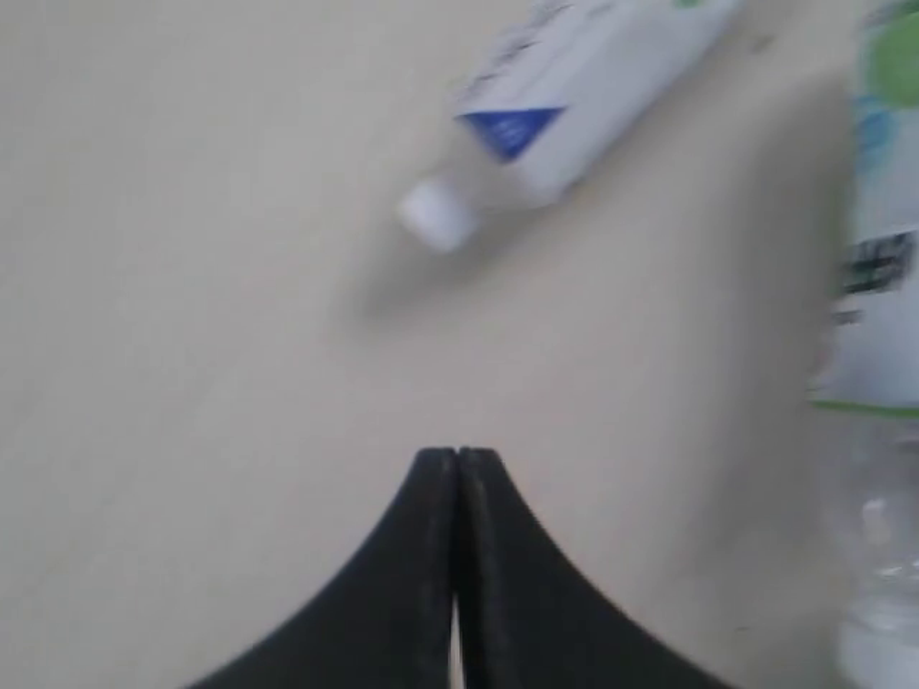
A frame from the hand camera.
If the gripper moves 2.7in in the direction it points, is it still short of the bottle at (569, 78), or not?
yes
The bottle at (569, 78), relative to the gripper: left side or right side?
right
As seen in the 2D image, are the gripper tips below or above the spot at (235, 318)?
below
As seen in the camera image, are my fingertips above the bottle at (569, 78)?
no
